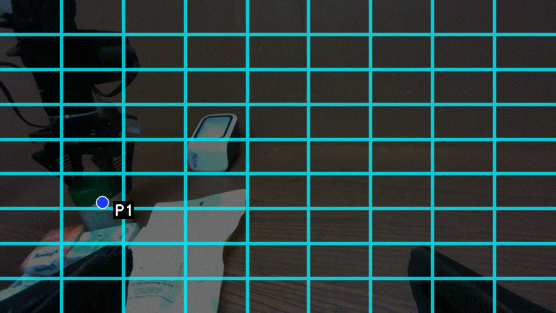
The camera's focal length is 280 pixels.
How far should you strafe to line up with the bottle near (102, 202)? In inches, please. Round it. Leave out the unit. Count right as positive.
-10
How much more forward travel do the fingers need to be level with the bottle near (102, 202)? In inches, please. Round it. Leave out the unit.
10
